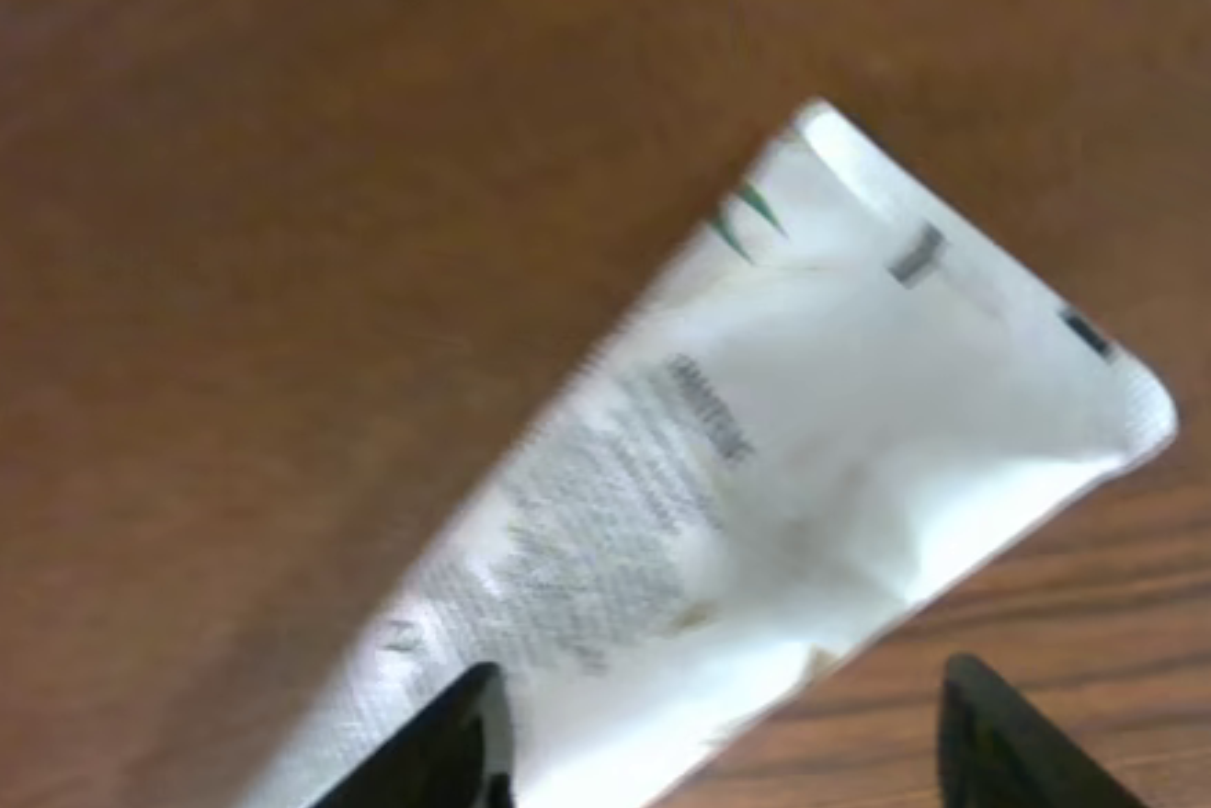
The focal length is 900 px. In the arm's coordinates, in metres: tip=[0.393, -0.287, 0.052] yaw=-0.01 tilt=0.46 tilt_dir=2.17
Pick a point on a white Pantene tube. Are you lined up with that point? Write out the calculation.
White Pantene tube: pixel (848, 406)
Spot straight below the gripper: (817, 567)
Gap right in the picture ≈ 0.005 m
Gap up in the picture ≈ 0.027 m
Picture right, in the arm's axes = (cos(yaw), sin(yaw)) = (cos(-0.01), sin(-0.01)) = (1.000, -0.010)
Picture up, in the arm's axes = (-sin(yaw), cos(yaw)) = (0.010, 1.000)
Move = gap right × picture right + gap up × picture up = 0.005 × (1.000, -0.010) + 0.027 × (0.010, 1.000) = (0.005, 0.027) m
Goal = tip + move = (0.393, -0.287) + (0.005, 0.027) = (0.398, -0.260) m
Distance to move = √(0.005² + 0.027²) = 0.027 m
Lined up (within 0.02 m)? 0.027 ≥ 0.02, so no
